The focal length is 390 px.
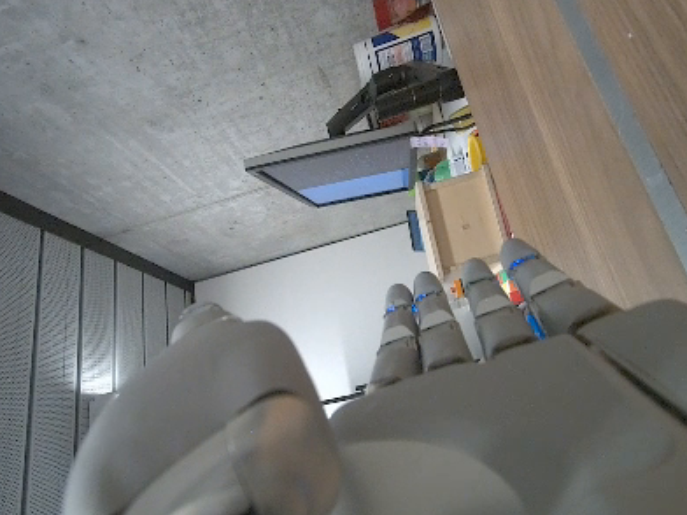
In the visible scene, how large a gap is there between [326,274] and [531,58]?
217.2cm

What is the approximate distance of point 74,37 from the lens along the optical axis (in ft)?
3.36

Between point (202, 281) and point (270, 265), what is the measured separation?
493 mm

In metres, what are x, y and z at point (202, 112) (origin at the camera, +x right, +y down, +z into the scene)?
(-0.482, -0.452, 1.335)

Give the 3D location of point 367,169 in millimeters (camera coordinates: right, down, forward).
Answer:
(60, -206, 998)

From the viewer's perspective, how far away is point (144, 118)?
1.31 m

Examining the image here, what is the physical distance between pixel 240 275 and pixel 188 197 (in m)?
0.90

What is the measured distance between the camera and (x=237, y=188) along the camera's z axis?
1.77 metres

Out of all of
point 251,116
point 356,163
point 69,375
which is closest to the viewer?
point 356,163

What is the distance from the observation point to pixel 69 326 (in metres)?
1.64

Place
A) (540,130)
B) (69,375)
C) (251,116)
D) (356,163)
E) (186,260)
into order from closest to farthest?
1. (540,130)
2. (356,163)
3. (251,116)
4. (69,375)
5. (186,260)

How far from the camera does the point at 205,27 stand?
1.07m

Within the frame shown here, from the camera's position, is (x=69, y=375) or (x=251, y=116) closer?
(x=251, y=116)

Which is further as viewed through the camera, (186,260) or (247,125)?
(186,260)

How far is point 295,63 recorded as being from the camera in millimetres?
1231

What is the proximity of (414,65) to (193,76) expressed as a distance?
74.6 centimetres

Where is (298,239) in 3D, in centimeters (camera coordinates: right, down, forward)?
(-27.4, -10.0, 237.6)

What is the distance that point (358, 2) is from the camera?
1.09 m

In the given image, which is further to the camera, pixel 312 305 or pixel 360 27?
pixel 312 305

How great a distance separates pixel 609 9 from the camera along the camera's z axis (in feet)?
0.72

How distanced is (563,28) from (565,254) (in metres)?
0.17

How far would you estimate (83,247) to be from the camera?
1.81 metres

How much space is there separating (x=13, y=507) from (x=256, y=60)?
1.57m
